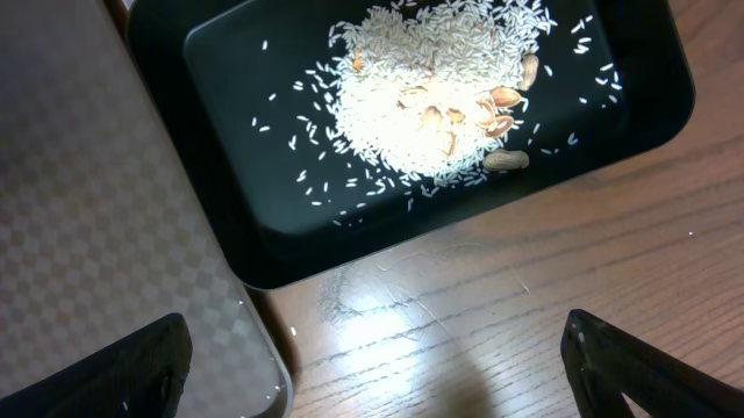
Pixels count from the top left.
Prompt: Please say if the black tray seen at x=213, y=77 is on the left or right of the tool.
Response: From the hand's current position, the black tray seen at x=213, y=77 is to the left.

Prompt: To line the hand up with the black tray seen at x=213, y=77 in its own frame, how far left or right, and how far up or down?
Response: Aligning the claw with the black tray seen at x=213, y=77 in the tool frame takes 10.6 cm left and 4.6 cm up.

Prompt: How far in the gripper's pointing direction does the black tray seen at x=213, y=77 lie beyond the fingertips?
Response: Along where the gripper points, the separation between its tips and the black tray seen at x=213, y=77 is 19.4 cm.

